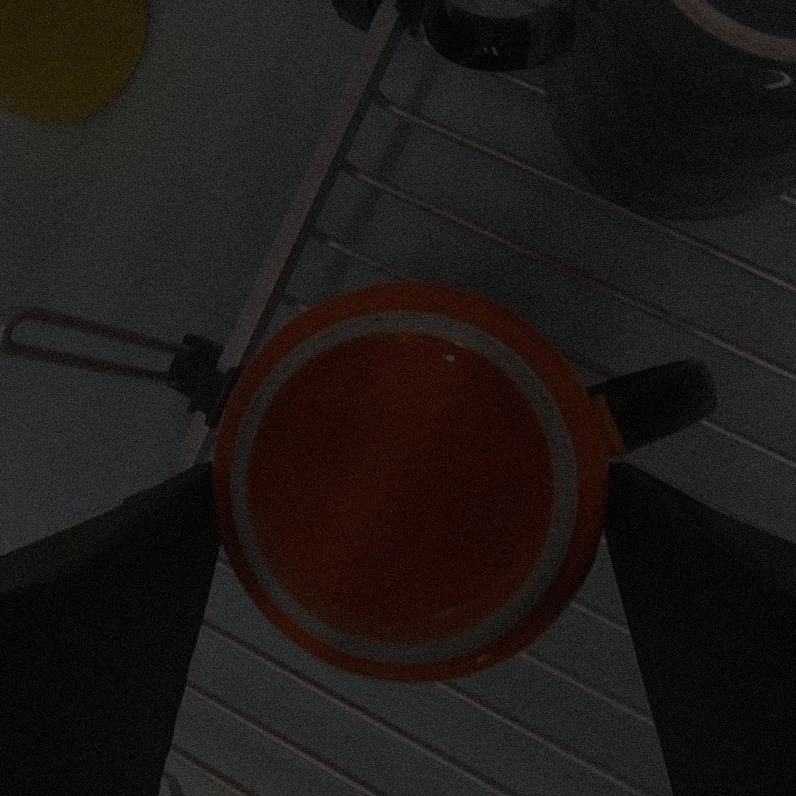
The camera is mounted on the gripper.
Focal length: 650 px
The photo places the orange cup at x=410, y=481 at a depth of 5 in.
